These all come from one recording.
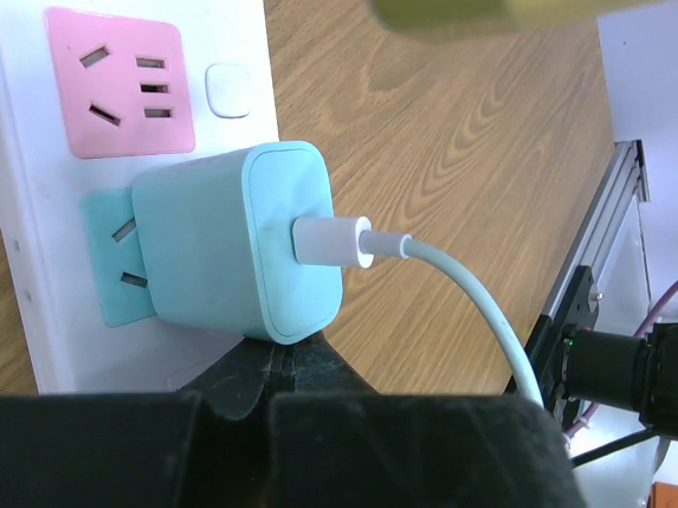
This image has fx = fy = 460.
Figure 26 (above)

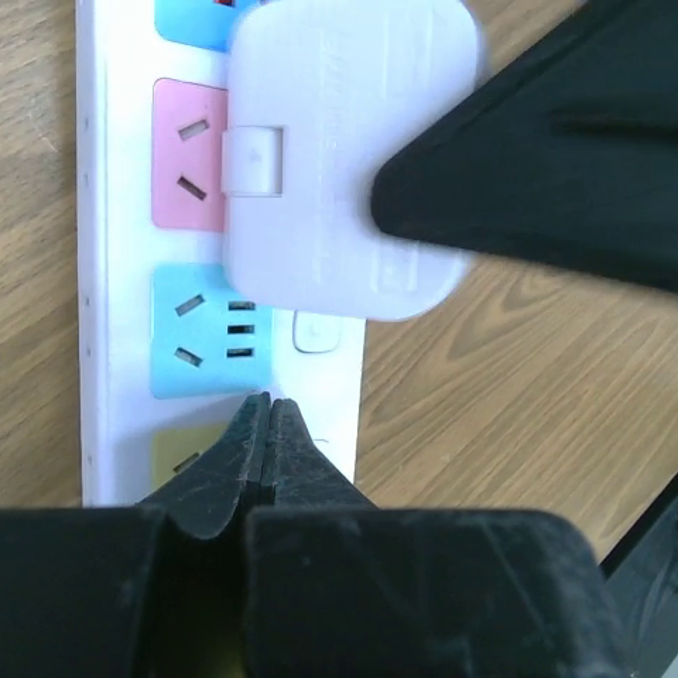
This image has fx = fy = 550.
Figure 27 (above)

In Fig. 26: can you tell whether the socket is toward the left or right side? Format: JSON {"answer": "left"}
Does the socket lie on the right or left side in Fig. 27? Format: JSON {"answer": "left"}
